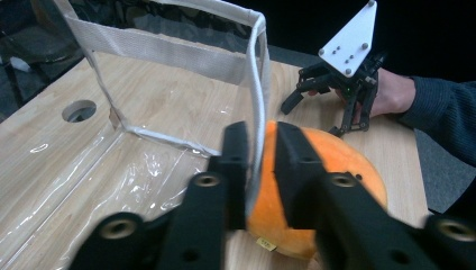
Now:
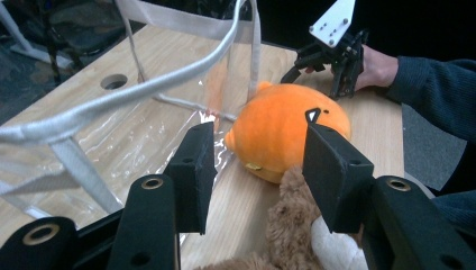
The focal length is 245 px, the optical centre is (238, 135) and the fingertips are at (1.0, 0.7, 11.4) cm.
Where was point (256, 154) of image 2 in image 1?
[270, 230]
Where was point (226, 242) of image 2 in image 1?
out of view
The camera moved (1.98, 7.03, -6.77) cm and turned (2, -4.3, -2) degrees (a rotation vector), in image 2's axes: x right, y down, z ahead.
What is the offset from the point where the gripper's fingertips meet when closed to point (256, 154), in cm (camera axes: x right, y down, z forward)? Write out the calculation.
In image 1: (270, 230)
Lens distortion: small
With the camera's turn undone = (270, 230) rotated by (-2, 4.3, 2) degrees = (286, 243)
Shift in y = 243 − 154 = 89 px
Pixels from centre = 243 − 135 = 108 px
Depth = (focal length × move down − pixels from centre × move ahead) ÷ shift = (245 × 7.03 − 108 × (-6.77)) ÷ 89 = (1722.35 − (-731.16)) ÷ 89 = 2453.51 ÷ 89 = 27.6 cm
Right of the camera = (x − centre x) × depth ÷ focal length = (256 − 238) × 27.6 ÷ 245 = 2.0 cm
Down from the camera = (y − centre y) × depth ÷ focal length = (154 − 135) × 27.6 ÷ 245 = 2.1 cm
From the fingertips = (right, down, depth) − fingertips = (2.0, 2.1, 27.6) − (1.0, 0.7, 11.4) = (1.0, 1.4, 16.2) cm
If I closed now, would that point be between the fingertips? no
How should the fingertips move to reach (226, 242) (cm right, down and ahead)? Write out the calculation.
In image 1: out of view, so can't triangulate
Depth by eye ≈ 27.9 cm
Right of the camera = (x − centre x) × depth ÷ focal length = (226 − 238) × 27.9 ÷ 245 = -1.4 cm
Down from the camera = (y − centre y) × depth ÷ focal length = (242 − 135) × 27.9 ÷ 245 = 12.2 cm
From the fingertips = (right, down, depth) − fingertips = (-1.4, 12.2, 27.9) − (1.0, 0.7, 11.4) = (-2.4, 11.5, 16.5) cm
If I closed now, would that point be between the fingertips? no
